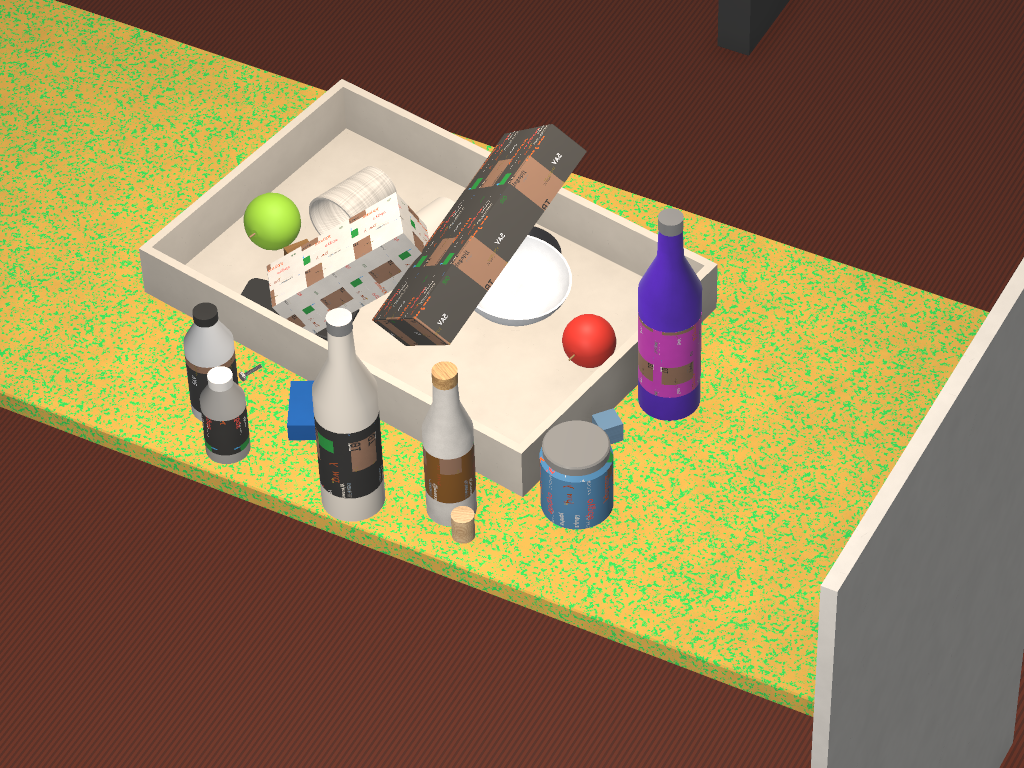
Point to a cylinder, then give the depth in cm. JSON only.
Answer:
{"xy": [463, 524], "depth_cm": 427.7}

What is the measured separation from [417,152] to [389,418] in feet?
1.543

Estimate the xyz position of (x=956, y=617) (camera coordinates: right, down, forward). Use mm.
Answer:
(550, 289, 4525)

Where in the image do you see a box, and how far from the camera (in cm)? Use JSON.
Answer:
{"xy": [347, 264], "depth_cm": 445.2}

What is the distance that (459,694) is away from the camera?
5.190 m

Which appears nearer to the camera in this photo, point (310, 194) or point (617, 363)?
point (617, 363)

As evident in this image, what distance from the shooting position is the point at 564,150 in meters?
4.322

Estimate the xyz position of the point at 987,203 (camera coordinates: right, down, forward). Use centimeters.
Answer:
(76.5, -29.1, 588.5)

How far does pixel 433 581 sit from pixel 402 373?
89.7 centimetres

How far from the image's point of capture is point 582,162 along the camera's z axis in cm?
597.8

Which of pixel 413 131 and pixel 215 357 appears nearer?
pixel 215 357

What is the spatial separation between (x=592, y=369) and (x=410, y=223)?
287 millimetres

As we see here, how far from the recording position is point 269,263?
464.2 cm

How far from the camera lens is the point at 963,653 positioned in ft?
15.183

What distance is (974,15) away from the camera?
6217 millimetres

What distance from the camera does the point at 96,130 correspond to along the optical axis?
483.5cm

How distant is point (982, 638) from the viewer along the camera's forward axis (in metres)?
4.701

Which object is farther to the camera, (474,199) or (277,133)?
(277,133)

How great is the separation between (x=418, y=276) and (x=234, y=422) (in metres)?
0.282
